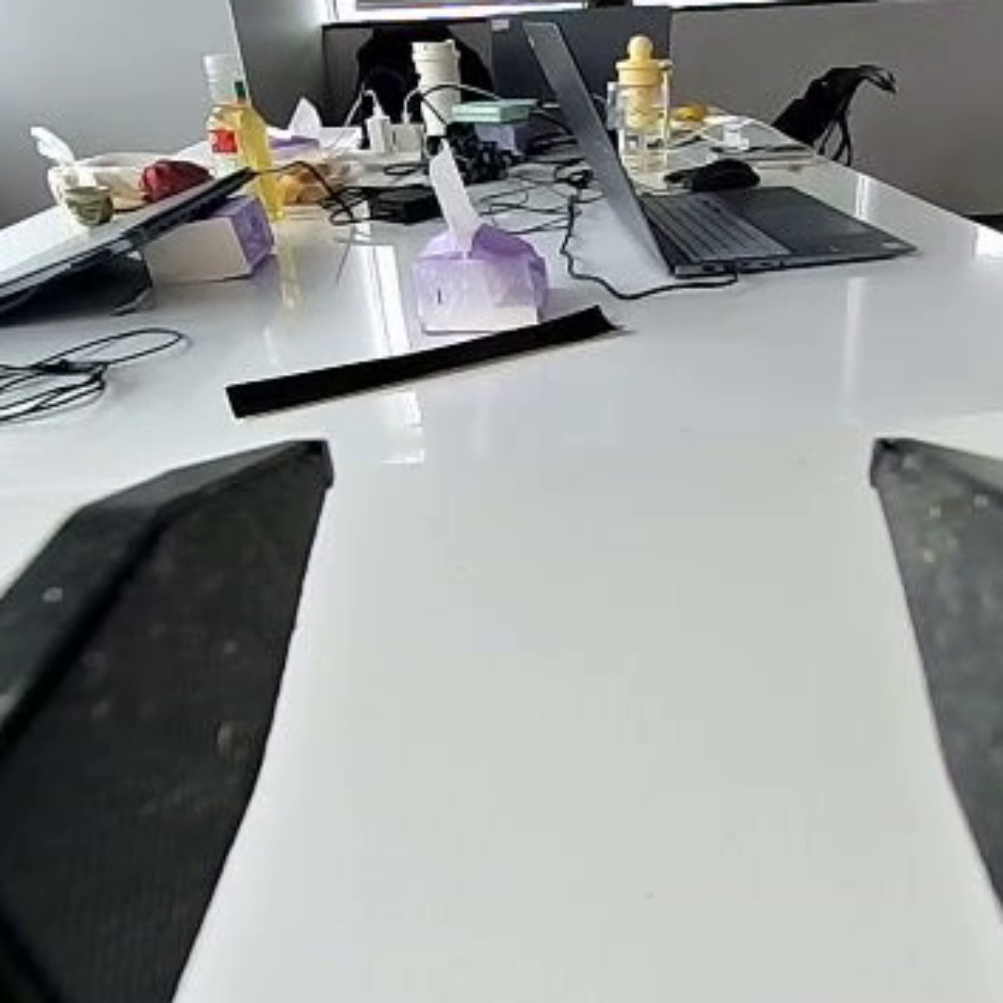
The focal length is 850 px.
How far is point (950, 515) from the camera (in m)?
0.081
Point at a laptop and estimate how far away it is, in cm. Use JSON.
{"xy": [744, 230], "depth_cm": 89.8}
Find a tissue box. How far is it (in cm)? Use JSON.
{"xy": [487, 286], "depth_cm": 66.7}
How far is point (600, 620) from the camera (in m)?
0.352
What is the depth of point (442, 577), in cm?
38.2
